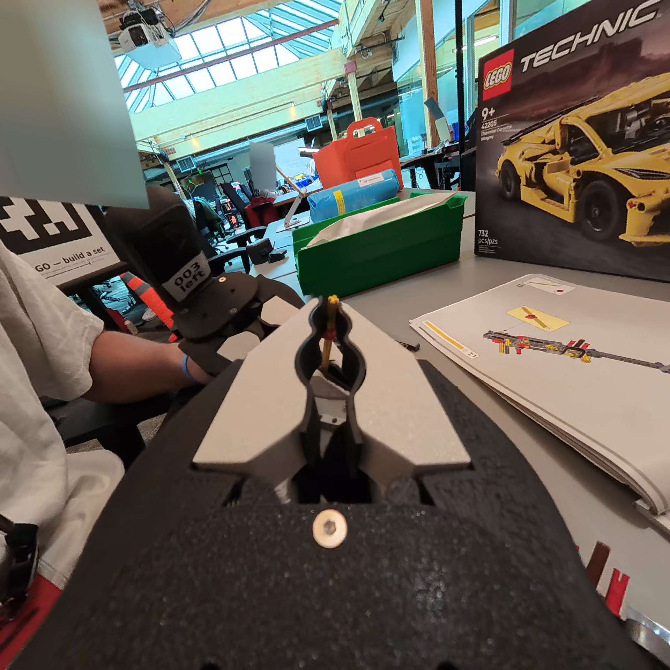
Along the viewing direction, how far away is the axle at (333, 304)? 0.129 m
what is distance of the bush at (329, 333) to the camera 0.135 m
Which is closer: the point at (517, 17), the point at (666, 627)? the point at (666, 627)
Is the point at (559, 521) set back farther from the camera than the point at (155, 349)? no
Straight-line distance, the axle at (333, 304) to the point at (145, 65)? 5.374 m
